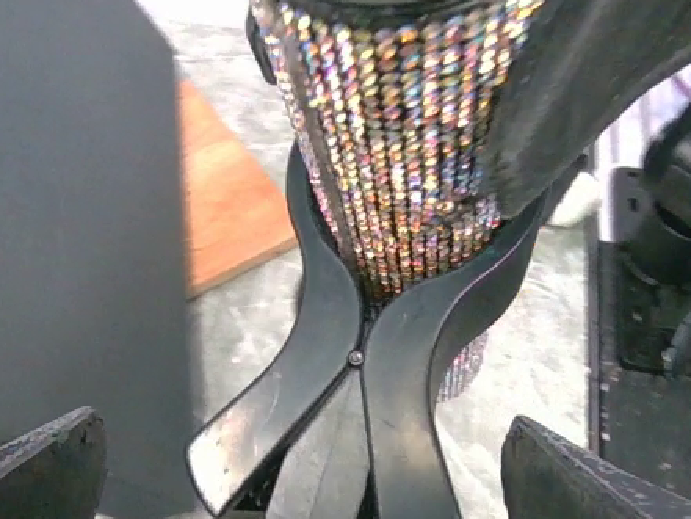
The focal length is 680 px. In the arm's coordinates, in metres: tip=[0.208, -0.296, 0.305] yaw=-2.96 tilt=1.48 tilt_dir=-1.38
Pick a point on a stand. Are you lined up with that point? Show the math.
Stand: at (359, 439)
Spot straight below the gripper: (302, 427)
Gap right in the image ≈ 0.012 m
Gap up in the image ≈ -0.017 m
Image right, in the arm's axes = (cos(yaw), sin(yaw)) = (cos(-2.96), sin(-2.96)) = (-0.984, -0.181)
Image up, in the arm's axes = (-sin(yaw), cos(yaw)) = (0.181, -0.984)
Move = gap right × image right + gap up × image up = 0.012 × (-0.984, -0.181) + (-0.017) × (0.181, -0.984) = (-0.015, 0.015) m
New position = tip + move = (0.208, -0.296) + (-0.015, 0.015) = (0.193, -0.281) m
Distance to move = √((-0.015)² + 0.015²) = 0.021 m
Lined up (within 0.02 m)? 0.021 ≥ 0.02, so no
